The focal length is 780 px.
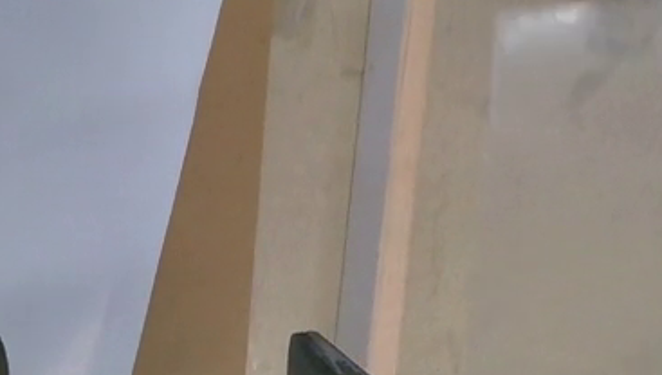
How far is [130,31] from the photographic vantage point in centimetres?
25.2

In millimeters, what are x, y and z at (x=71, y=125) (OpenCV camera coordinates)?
(-84, -20, 242)

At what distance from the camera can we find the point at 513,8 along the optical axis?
0.359 meters

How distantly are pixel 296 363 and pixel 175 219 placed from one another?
13.8 centimetres

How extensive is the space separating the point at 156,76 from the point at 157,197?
0.041 metres

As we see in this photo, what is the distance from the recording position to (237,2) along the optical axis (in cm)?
27.5

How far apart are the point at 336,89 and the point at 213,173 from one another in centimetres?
6.2

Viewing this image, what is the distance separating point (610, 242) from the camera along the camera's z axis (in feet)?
1.351

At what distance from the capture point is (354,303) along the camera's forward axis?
0.318 meters

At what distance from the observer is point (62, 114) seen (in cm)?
24.0

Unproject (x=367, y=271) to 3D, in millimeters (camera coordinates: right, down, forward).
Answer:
(13, 34, 320)

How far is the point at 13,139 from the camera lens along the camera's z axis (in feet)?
0.757

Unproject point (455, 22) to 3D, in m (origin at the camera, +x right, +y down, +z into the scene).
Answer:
(0.049, -0.068, 0.339)

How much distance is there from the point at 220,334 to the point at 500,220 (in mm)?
147

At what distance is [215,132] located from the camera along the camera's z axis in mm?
272

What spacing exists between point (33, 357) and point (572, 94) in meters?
0.272

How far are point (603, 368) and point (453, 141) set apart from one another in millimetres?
158

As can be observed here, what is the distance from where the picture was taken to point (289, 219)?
296 mm
